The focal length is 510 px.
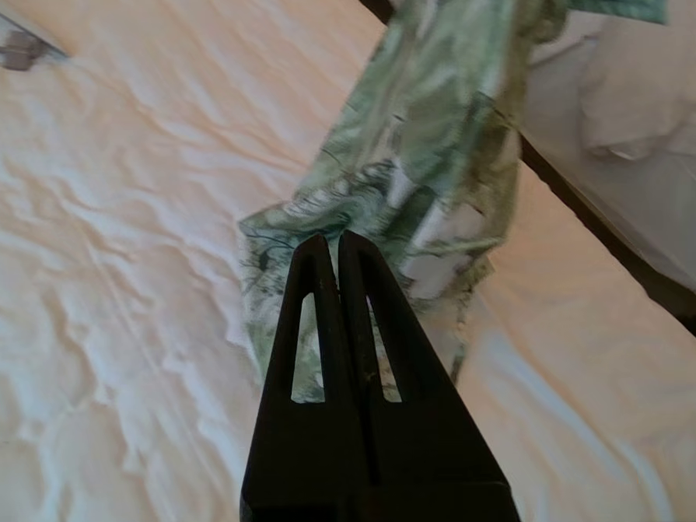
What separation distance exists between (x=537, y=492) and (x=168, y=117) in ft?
1.884

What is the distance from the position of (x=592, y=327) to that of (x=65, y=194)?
596 millimetres

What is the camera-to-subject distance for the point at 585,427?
510 mm

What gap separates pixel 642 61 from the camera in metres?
0.965

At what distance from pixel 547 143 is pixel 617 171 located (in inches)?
6.05

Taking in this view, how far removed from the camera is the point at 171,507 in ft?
1.211

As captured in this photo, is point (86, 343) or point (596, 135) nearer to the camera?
point (86, 343)

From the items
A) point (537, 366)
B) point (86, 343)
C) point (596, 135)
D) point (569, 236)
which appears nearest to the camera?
point (86, 343)

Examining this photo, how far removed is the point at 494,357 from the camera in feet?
1.787

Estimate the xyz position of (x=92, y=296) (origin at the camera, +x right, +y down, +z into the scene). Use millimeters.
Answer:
(-245, 34, 449)

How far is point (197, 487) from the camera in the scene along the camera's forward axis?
1.257 ft

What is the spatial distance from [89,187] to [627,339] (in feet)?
2.025

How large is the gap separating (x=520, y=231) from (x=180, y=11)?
0.584 metres

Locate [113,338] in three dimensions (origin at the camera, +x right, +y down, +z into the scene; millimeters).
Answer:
(-215, 71, 432)

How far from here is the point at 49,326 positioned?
1.379 feet

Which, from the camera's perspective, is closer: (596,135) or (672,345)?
(672,345)

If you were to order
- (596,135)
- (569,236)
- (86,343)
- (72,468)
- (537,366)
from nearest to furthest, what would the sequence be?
(72,468)
(86,343)
(537,366)
(569,236)
(596,135)

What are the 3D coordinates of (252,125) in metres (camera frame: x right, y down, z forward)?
(-0.126, -0.176, 0.639)

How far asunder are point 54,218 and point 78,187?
0.049 m

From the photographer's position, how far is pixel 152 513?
362 mm

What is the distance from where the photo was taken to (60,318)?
1.401 ft

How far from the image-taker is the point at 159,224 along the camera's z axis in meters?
0.519

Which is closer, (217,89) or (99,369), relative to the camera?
(99,369)
